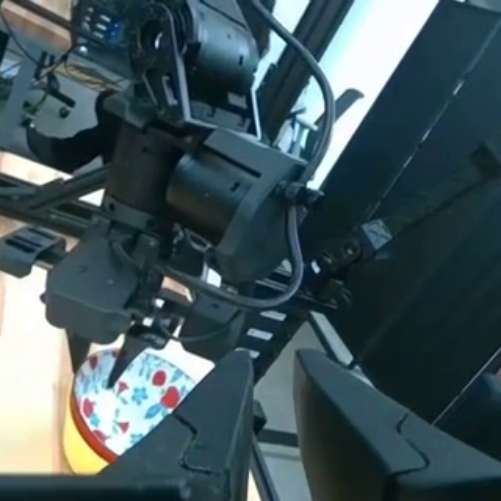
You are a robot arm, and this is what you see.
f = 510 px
[request] Which way is the bowl at column 113, row 415, left or right of the gripper jaws?
[reply] left
[request] Need depth of the bowl at column 113, row 415 from the camera. Give it in centimeters. A rough figure will do. Leave out the unit.
[reply] 43
